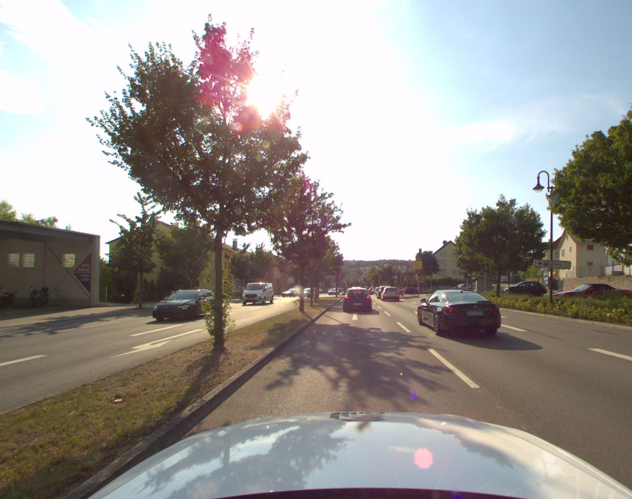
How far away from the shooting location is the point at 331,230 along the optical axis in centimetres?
1792

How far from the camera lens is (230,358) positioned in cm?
671

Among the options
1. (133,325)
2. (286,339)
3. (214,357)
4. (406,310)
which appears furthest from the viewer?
(406,310)

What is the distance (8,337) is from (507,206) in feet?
88.3

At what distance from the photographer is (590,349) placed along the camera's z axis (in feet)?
22.6

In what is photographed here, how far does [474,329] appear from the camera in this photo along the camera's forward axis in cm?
885

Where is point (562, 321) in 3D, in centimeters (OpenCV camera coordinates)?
(972, 277, 1205)

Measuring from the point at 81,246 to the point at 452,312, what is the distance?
2749 cm

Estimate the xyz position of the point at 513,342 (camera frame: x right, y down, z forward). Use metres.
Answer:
(5.12, 2.37, 7.98)

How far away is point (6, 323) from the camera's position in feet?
54.6

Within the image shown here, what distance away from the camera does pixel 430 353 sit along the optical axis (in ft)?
23.2

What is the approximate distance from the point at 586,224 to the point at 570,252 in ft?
187

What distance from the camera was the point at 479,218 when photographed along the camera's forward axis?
24.9 meters

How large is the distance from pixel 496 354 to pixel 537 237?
19554mm

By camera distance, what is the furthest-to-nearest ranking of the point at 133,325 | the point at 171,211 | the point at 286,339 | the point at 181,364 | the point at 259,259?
the point at 259,259 > the point at 133,325 > the point at 286,339 > the point at 171,211 > the point at 181,364

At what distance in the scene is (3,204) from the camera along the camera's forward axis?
34.7 metres

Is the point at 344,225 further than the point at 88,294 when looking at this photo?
No

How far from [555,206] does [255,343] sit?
14831mm

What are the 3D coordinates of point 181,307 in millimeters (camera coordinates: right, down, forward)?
(-6312, 2784, 16648)

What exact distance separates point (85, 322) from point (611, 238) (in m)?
23.8

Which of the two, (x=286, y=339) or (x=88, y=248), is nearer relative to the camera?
(x=286, y=339)

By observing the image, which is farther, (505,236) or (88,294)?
(88,294)

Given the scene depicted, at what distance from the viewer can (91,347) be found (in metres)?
9.34
